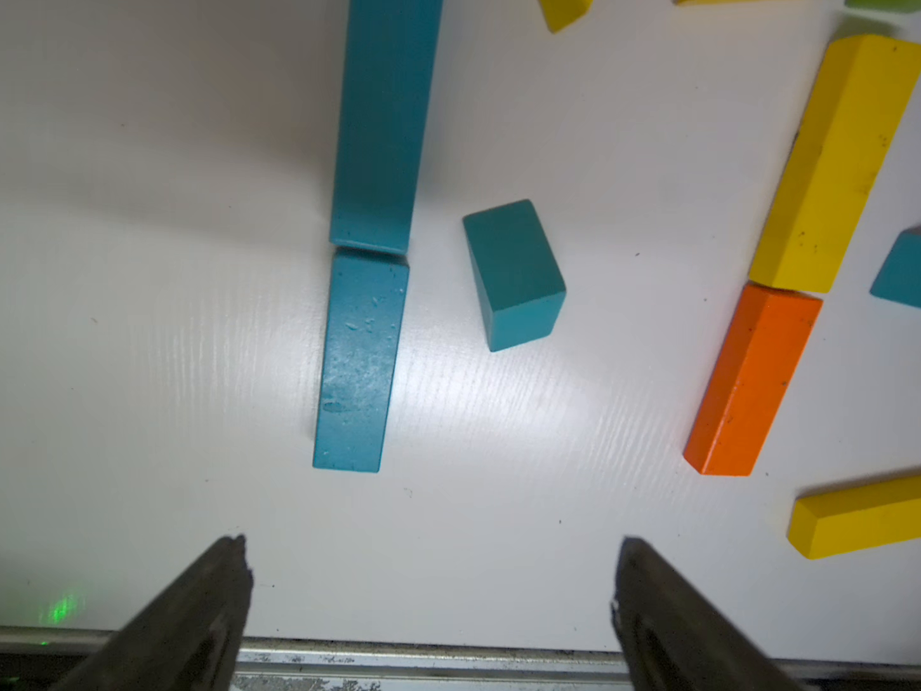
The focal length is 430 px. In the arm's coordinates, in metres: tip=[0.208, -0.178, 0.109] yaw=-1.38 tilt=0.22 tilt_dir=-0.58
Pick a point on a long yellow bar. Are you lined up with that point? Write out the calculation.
Long yellow bar: at (871, 70)
Going straight down, the gripper lands at: (398, 367)
Error right in the image ≈ 0.179 m
Error up in the image ≈ 0.111 m
Image right, in the arm's axes = (cos(yaw), sin(yaw)) = (cos(-1.38), sin(-1.38)) = (0.190, -0.982)
Image up, in the arm's axes = (-sin(yaw), cos(yaw)) = (0.982, 0.190)
Move = error right * image right + error up * image up = 0.179 * (0.190, -0.982) + 0.111 * (0.982, 0.190) = (0.143, -0.155) m
New position = tip + move = (0.208, -0.178) + (0.143, -0.155) = (0.351, -0.333) m
Length of the move = sqrt(0.143^2 + (-0.155)^2) = 0.211 m
Lined up (within 0.02 m)? 0.211 >= 0.02, so no
